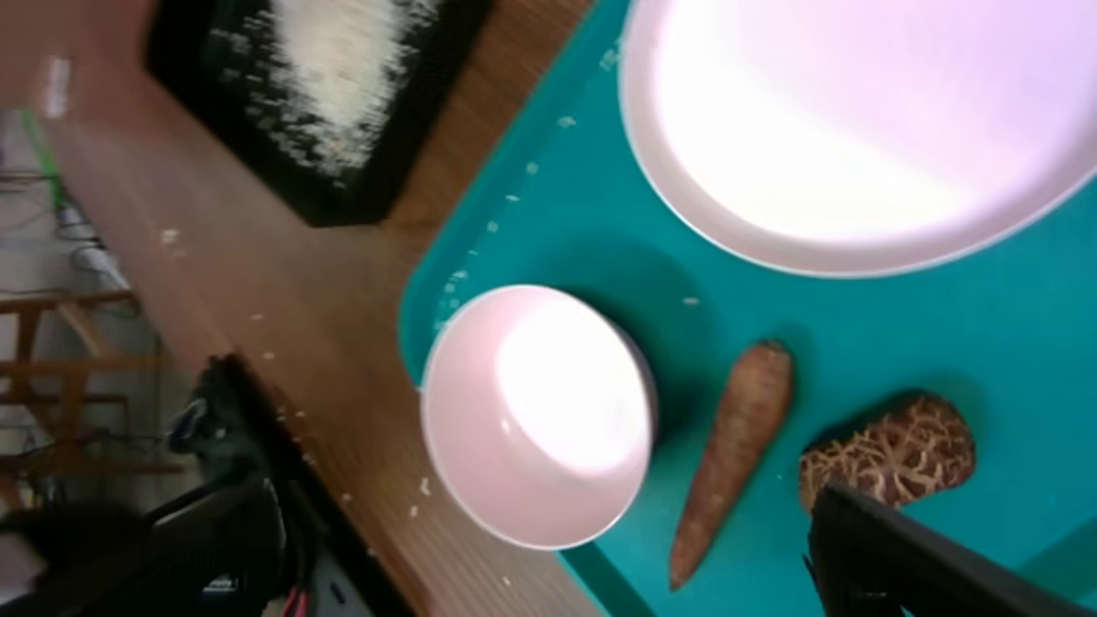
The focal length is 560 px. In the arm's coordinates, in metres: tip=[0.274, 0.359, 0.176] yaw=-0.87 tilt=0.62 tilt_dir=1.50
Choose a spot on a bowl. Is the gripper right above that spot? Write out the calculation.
Bowl: at (539, 396)
Where the gripper would land: (723, 379)
Gap right in the image ≈ -0.092 m
Gap up in the image ≈ -0.015 m
Image right, in the arm's axes = (cos(yaw), sin(yaw)) = (cos(-0.87), sin(-0.87)) = (0.645, -0.764)
Image up, in the arm's axes = (-sin(yaw), cos(yaw)) = (0.764, 0.645)
Move = gap right * image right + gap up * image up = -0.092 * (0.645, -0.764) + (-0.015) * (0.764, 0.645) = (-0.071, 0.061) m
New position = tip + move = (0.274, 0.359) + (-0.071, 0.061) = (0.203, 0.420) m
Distance to move = sqrt((-0.071)^2 + 0.061^2) = 0.094 m
Lined up (within 0.02 m)? 0.094 >= 0.02, so no
